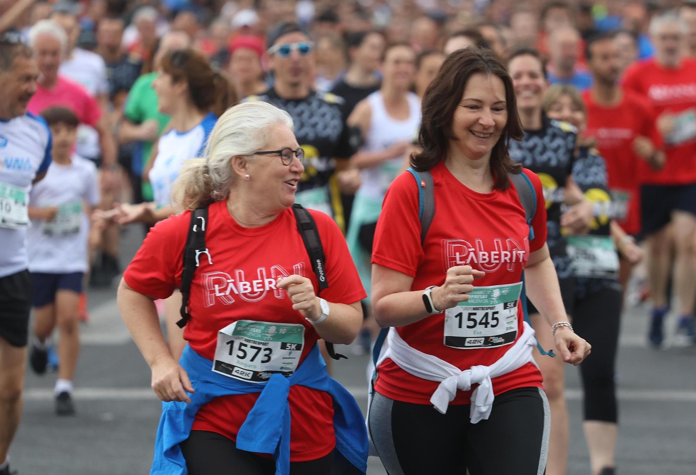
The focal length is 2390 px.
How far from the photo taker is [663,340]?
65.3 ft

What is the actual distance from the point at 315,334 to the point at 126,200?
24517 millimetres

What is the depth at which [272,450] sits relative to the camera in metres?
7.39

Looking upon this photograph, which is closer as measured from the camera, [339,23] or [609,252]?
[609,252]

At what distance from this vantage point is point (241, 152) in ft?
25.5

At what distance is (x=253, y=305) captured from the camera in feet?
24.6

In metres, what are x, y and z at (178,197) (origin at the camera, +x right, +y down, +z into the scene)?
(-0.57, -0.13, 8.02)

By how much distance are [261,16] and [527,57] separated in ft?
97.0

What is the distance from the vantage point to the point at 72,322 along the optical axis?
15537 mm

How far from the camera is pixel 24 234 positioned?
11.6m

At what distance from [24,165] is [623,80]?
10592mm

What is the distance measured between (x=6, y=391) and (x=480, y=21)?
1170cm

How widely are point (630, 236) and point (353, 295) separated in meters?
9.85

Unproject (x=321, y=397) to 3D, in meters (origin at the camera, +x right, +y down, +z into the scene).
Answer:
(-0.09, 0.52, 7.82)

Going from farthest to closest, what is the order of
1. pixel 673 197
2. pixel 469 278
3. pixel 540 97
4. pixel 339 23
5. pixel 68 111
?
pixel 339 23 > pixel 673 197 > pixel 68 111 > pixel 540 97 > pixel 469 278

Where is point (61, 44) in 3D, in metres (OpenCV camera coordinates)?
(-2.15, -1.45, 18.00)

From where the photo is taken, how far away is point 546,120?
11337 millimetres

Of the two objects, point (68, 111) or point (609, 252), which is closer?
point (609, 252)

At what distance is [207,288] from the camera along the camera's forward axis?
757cm

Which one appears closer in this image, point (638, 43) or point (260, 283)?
point (260, 283)

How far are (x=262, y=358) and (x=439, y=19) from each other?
22603 millimetres

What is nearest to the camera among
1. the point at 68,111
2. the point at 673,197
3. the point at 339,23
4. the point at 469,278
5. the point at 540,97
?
the point at 469,278

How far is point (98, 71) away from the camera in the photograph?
24.2 metres
